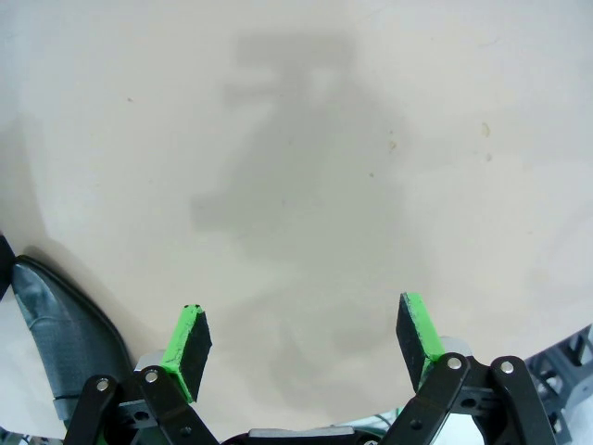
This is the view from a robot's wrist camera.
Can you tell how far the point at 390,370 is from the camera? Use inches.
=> Around 12.5in.
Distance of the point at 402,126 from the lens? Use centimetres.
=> Around 22.4cm.
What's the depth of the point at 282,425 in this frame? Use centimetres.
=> Around 35.5cm.
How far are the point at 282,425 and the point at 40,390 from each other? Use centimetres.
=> Around 36.8cm.
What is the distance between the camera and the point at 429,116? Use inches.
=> Around 8.7in.
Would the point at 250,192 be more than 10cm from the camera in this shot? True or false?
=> True.
